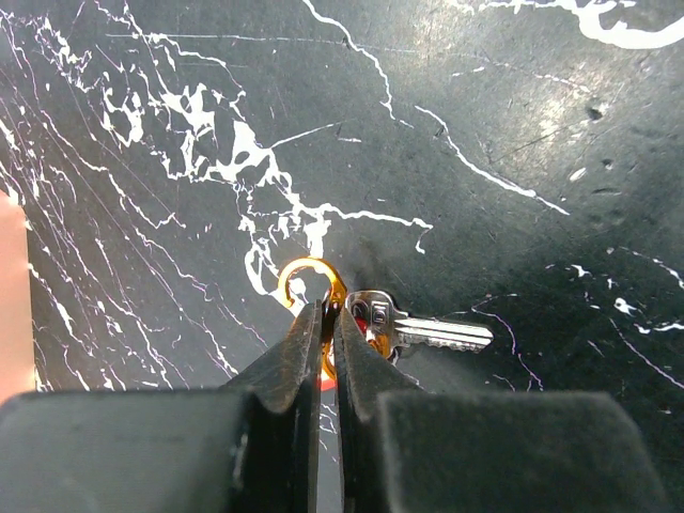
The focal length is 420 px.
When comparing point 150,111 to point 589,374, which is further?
point 150,111

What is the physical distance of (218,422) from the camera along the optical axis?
32 mm

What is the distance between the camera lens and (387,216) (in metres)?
0.14

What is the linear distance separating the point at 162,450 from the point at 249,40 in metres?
0.17

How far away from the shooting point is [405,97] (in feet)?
0.43

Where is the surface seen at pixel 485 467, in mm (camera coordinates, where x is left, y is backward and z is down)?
(-11, -30, 15)

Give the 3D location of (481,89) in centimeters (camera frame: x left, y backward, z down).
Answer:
(-4.1, -11.7, -4.8)

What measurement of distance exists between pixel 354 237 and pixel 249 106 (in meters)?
0.07

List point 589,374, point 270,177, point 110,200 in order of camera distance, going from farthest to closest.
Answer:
point 110,200 > point 270,177 > point 589,374

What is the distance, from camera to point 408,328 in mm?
144

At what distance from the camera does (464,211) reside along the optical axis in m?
0.13

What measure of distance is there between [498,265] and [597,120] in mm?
45

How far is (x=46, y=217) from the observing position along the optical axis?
1.016ft

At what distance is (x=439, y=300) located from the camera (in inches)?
5.40

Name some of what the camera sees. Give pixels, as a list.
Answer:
- orange-yellow keyring [311, 280]

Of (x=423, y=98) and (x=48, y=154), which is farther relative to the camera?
(x=48, y=154)

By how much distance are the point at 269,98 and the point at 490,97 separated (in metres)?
0.08

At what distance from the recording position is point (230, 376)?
0.21 m
